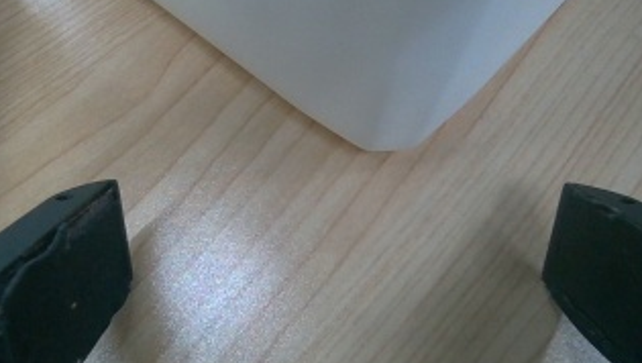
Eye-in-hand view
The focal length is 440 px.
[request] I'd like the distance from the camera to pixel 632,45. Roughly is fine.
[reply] around 13 centimeters
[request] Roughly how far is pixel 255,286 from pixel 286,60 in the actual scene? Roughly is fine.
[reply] around 5 centimeters
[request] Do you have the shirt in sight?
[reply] no
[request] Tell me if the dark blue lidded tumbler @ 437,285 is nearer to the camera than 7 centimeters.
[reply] no dark blue lidded tumbler in view
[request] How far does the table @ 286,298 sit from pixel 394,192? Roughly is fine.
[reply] around 4 centimeters
